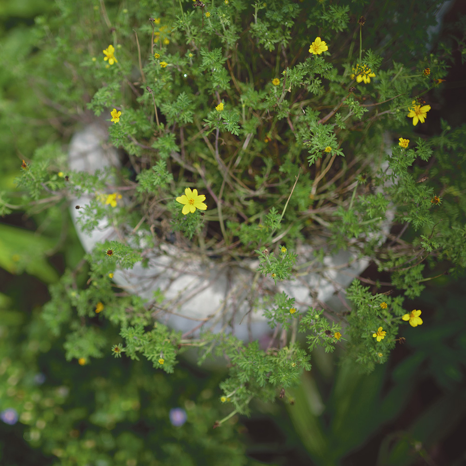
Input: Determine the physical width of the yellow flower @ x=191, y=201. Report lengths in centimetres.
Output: roughly 2.8 cm
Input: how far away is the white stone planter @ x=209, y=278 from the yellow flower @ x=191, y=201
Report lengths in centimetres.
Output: roughly 16.2 cm
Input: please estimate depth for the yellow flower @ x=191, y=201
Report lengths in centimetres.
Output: roughly 49.0 cm
